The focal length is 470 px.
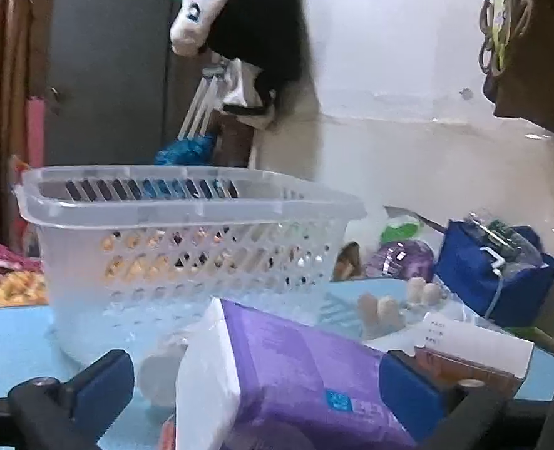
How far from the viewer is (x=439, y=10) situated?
101.9 cm

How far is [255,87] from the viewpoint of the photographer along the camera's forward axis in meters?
1.496

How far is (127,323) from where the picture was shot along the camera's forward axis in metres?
0.315

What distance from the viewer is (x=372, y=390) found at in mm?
197

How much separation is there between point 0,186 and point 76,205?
91.38 inches

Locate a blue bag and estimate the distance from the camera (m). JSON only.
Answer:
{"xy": [499, 270], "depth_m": 0.794}

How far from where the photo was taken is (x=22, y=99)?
224.4 centimetres

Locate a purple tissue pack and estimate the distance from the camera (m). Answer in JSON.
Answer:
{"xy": [305, 402], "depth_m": 0.169}

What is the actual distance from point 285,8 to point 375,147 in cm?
60.0

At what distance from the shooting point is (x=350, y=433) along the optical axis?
0.562 feet

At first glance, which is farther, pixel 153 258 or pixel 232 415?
pixel 153 258

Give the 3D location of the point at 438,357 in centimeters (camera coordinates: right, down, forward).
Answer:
(9.3, 7.4, 24.8)

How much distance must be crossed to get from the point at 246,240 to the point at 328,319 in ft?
0.499

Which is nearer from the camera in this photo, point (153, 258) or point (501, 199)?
point (153, 258)

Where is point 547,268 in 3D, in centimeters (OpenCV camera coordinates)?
(51.0, 7.4, 76.9)

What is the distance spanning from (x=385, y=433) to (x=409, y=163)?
1043 millimetres

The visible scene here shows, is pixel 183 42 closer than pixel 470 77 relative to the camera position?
No

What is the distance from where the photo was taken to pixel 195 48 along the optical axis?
4.246 ft

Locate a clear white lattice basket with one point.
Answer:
(186,257)

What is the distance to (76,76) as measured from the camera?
2337 millimetres
